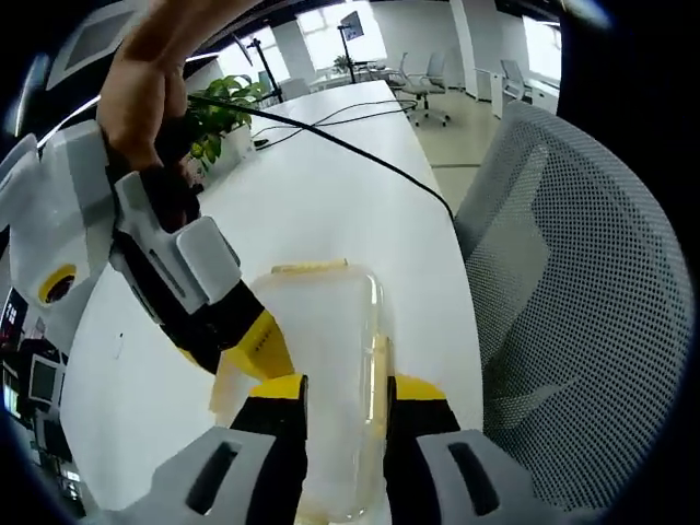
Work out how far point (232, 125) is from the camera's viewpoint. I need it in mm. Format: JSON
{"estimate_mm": 522}
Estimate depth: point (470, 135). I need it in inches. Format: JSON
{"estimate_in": 81.9}
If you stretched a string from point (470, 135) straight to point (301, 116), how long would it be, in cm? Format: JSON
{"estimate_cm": 227.0}
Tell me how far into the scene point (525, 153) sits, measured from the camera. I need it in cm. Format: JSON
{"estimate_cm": 14.9}
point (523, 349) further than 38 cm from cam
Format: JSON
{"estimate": false}
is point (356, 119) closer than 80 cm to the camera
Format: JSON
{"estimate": true}
